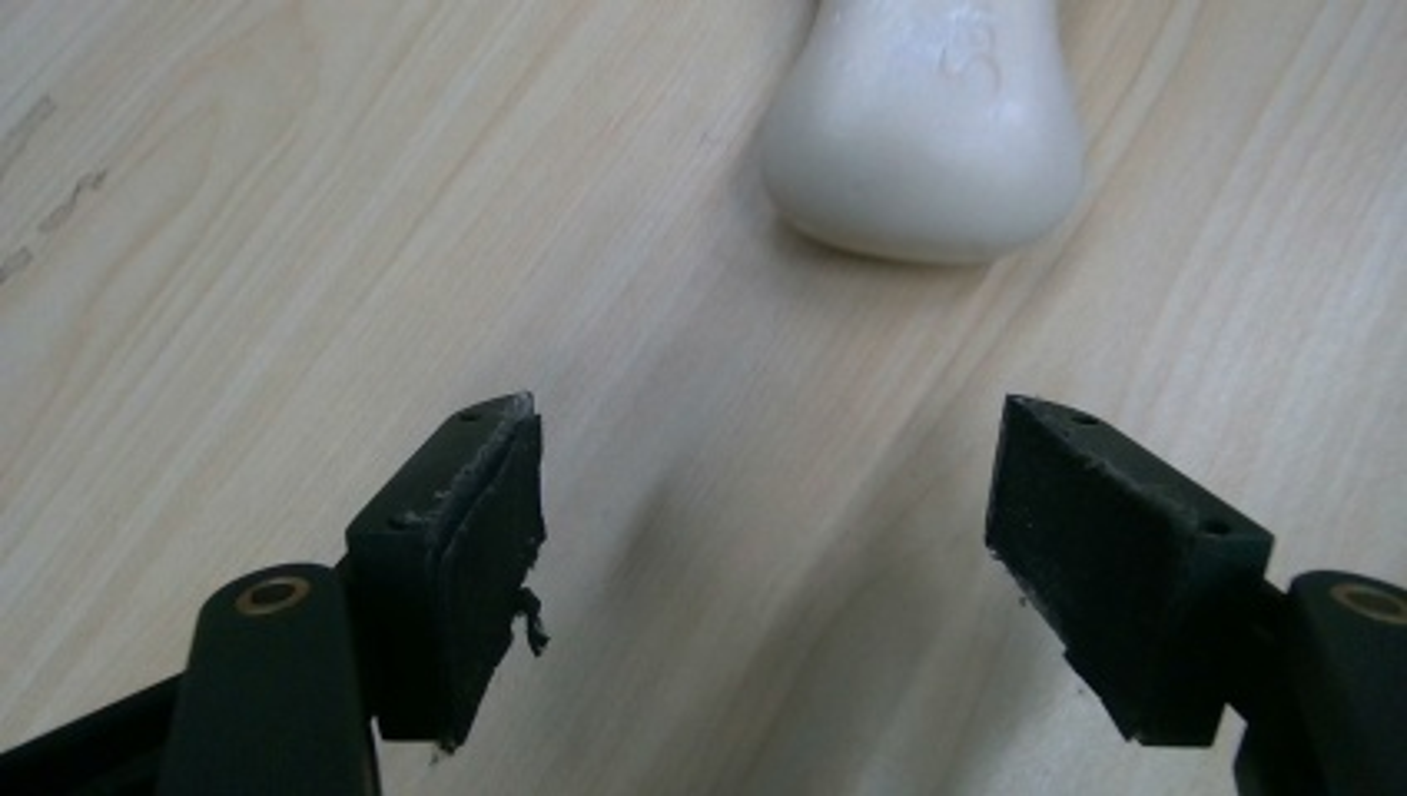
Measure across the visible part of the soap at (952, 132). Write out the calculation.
Physical size ~ 5.1 cm
Opposite edges: (758, 132), (1083, 132)
Size in pixels = 1083 - 758 = 325 px
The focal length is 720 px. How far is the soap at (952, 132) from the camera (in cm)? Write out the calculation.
Distance = focal length * physical size / size in pixels = 720 * 5.1 / 325 = 11.3 cm
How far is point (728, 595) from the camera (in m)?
0.122
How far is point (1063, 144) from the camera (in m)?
0.108
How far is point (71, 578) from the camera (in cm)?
13.9
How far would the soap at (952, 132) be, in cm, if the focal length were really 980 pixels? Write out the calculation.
Distance = focal length * physical size / size in pixels = 980 * 5.1 / 325 = 15.4 cm
